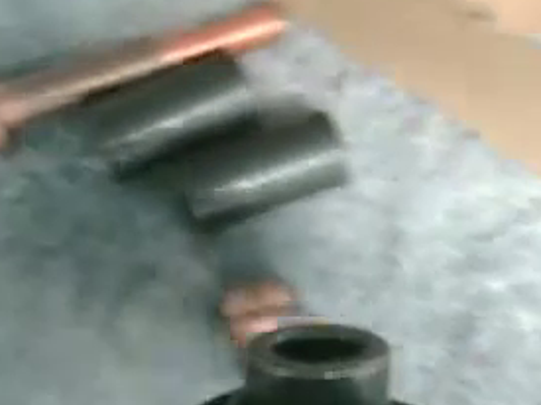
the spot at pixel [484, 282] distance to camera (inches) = 7.7
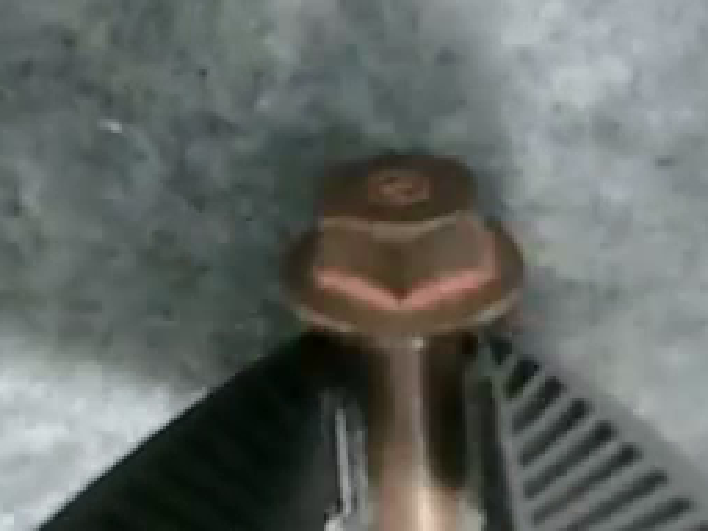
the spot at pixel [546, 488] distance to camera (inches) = 3.9
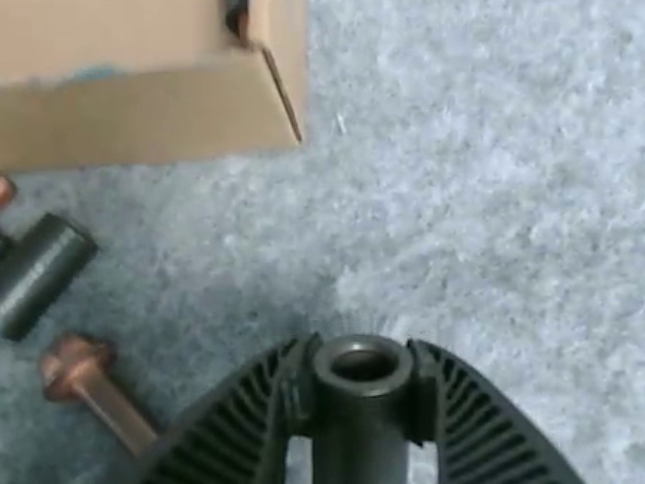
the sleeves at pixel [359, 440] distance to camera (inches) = 4.5
